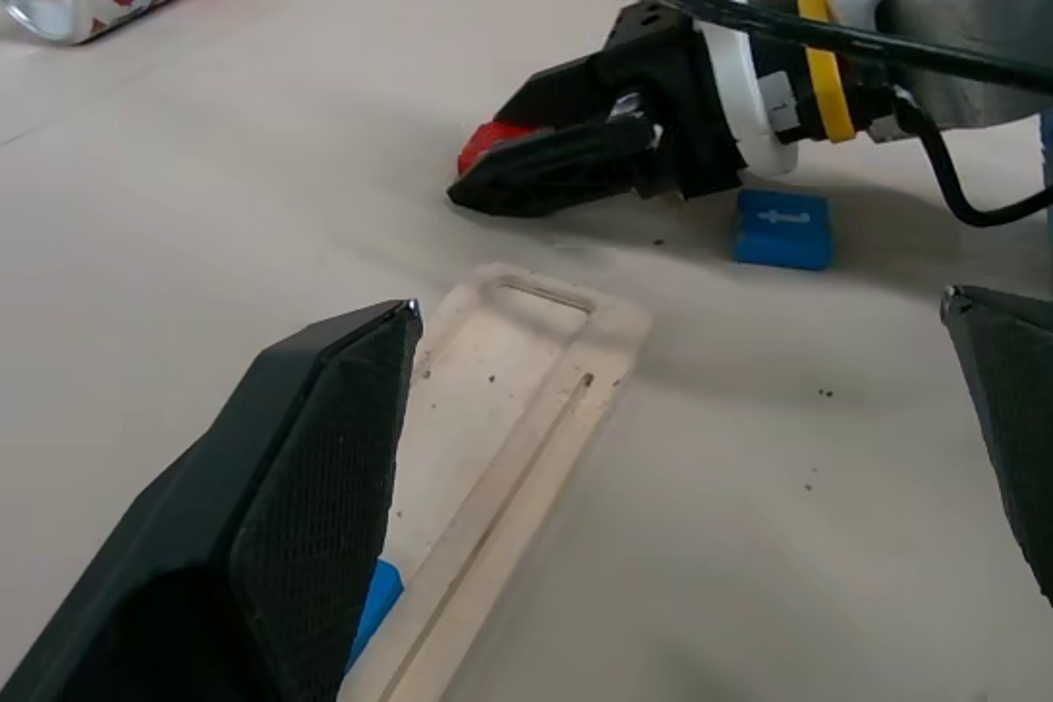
Prompt: Ignore everything else; how wide is the blue tile? Round it.
Response: Close to 3 centimetres.

